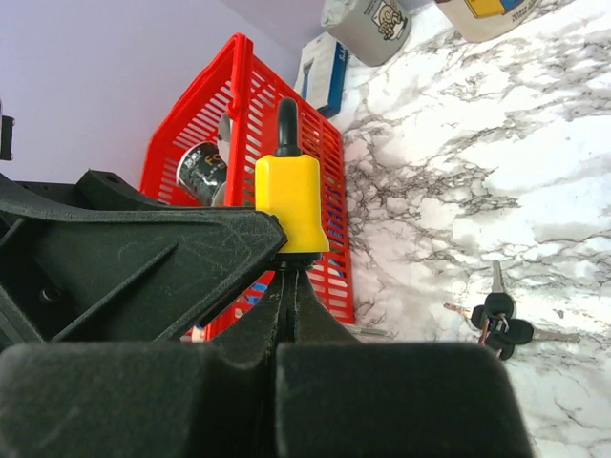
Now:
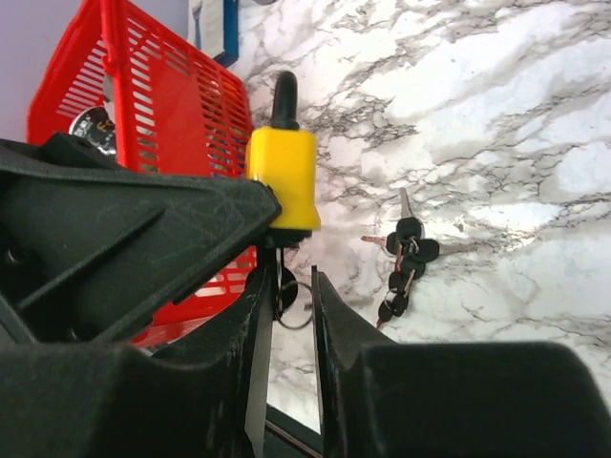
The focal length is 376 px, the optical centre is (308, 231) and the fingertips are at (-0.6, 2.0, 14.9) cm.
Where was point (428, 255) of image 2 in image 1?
[519, 337]
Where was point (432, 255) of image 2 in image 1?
[524, 338]
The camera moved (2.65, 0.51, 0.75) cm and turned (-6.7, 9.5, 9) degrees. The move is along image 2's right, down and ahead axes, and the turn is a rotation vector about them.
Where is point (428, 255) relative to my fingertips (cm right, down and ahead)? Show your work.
In image 1: (519, 337)
Lens distortion: small, but there's too little parallax to triangulate reliably
Estimated depth ≈ 38.6 cm
Right of the camera = (x − centre x) × depth ÷ focal length = (428 − 308) × 38.6 ÷ 376 = 12.3 cm
Down from the camera = (y − centre y) × depth ÷ focal length = (255 − 231) × 38.6 ÷ 376 = 2.5 cm
From the fingertips = (right, down, depth) − fingertips = (12.3, 2.5, 38.6) − (-0.6, 2.0, 14.9) = (12.9, 0.5, 23.7) cm
If I closed now, would that point be between the fingertips? no
